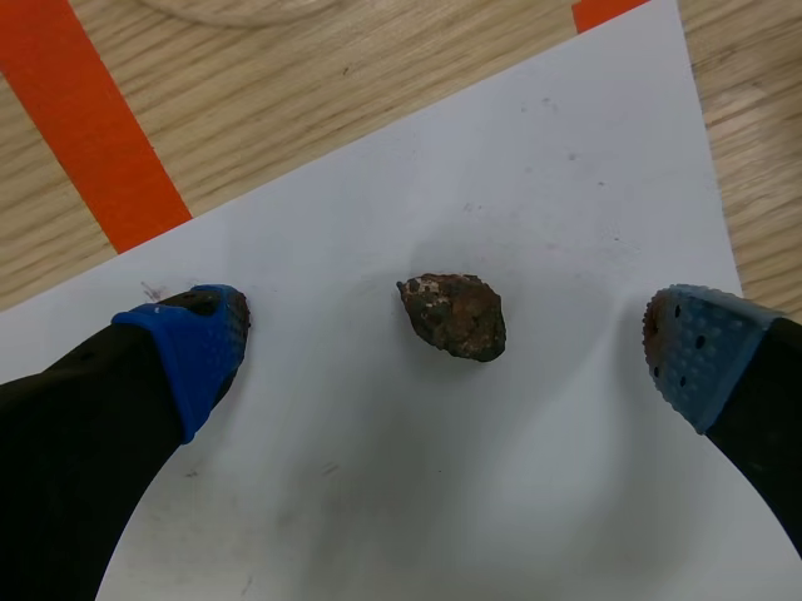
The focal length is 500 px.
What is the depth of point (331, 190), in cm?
11.5
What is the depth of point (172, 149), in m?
0.110
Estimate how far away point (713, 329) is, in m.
0.087
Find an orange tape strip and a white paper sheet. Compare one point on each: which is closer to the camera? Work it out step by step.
Orange tape strip: at (89, 124), depth ≈ 10.7 cm
White paper sheet: at (376, 501), depth ≈ 14.0 cm
Depths: 10.7 < 14.0
Answer: orange tape strip
